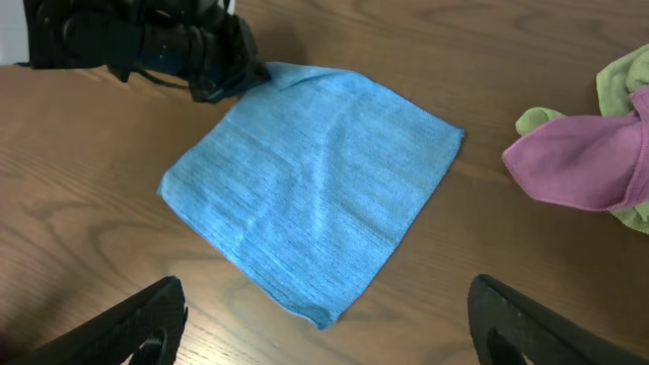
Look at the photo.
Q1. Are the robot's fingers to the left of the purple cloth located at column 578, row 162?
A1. yes

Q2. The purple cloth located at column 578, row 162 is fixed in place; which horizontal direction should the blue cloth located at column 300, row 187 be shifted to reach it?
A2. right

